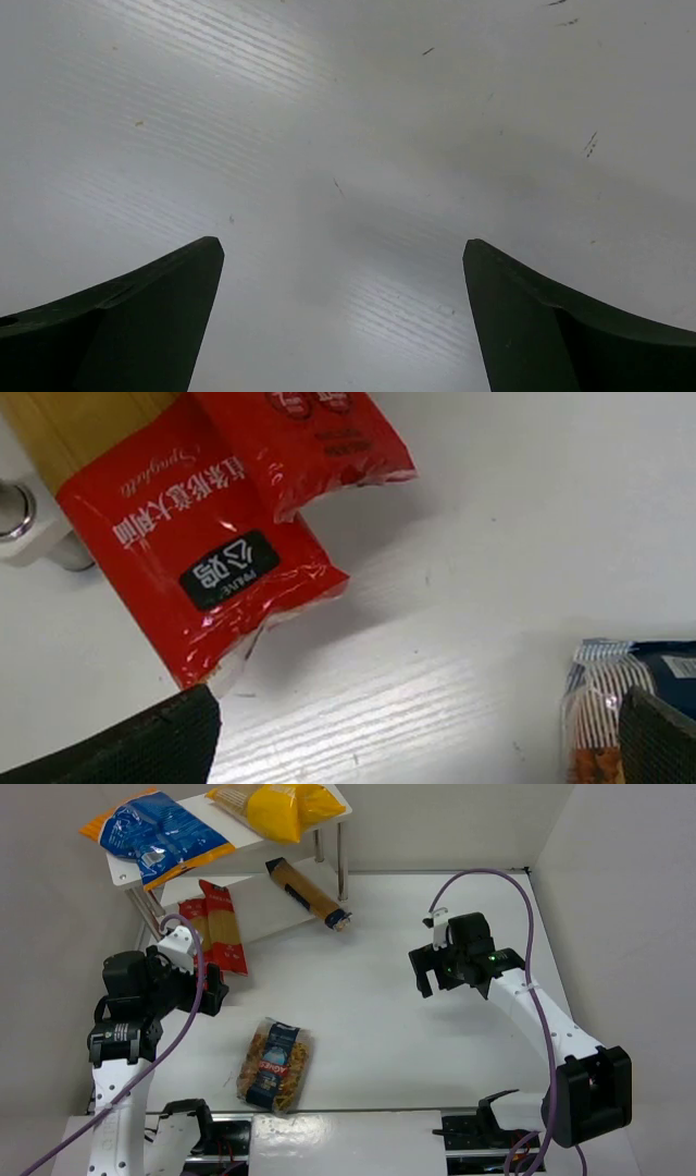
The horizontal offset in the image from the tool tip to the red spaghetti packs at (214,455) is 9.3 cm left.
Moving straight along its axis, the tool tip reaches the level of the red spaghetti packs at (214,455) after 16.1 cm.
